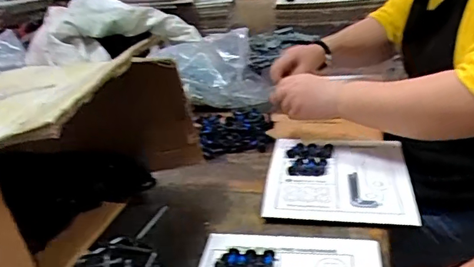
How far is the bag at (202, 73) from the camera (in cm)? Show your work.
Endpoints: (148, 55), (269, 108)
Physical size ≈ 25.8 cm
Size in pixels = √((269 - 148)² + (108 - 55)²) = 132 px
Focal length ≈ 470 px
Depth = focal length · physical size / size in pixels = 470 · 25.8 / 132 = 91.9 cm
